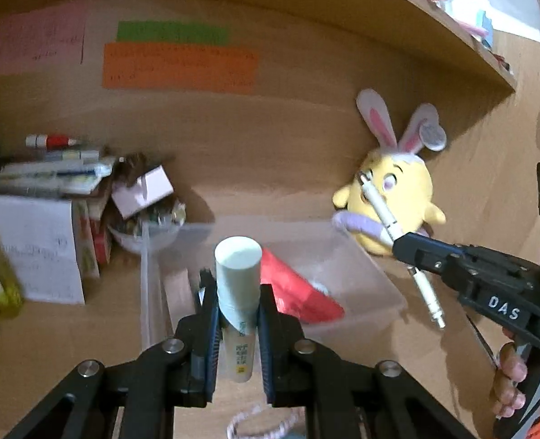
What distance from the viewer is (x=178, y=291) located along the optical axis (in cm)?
30.8

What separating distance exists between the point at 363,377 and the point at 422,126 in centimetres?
46.4

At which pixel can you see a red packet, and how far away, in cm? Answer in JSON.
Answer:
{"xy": [299, 292], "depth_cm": 30.5}

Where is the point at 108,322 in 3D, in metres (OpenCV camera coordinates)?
(-0.171, 0.111, 0.247)

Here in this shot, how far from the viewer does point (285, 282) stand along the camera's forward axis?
31.4cm

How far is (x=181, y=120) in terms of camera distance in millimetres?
348

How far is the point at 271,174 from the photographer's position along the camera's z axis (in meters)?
0.45

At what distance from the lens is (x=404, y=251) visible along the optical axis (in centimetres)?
18.4

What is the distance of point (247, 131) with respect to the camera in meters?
0.39

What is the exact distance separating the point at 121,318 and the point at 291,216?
33.9 centimetres

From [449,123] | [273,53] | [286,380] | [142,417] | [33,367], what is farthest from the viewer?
[449,123]

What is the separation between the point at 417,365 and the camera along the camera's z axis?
274 mm

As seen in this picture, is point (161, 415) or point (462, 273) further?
point (462, 273)

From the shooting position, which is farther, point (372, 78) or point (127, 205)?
point (372, 78)

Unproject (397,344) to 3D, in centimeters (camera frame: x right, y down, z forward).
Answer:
(16.6, 15.5, 30.2)

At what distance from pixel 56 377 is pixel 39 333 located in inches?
2.39

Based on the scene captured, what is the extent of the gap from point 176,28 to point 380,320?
41.5cm

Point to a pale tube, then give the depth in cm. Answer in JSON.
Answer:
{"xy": [238, 292], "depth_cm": 9.3}

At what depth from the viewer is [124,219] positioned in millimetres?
306
